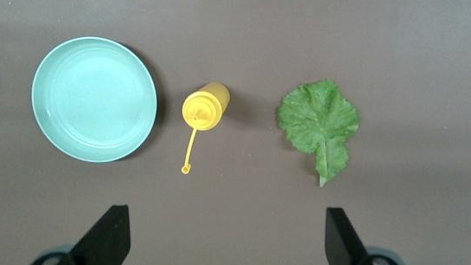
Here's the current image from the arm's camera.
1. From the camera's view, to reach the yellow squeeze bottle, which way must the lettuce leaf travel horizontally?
Left.
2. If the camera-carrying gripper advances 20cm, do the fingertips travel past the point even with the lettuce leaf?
No.
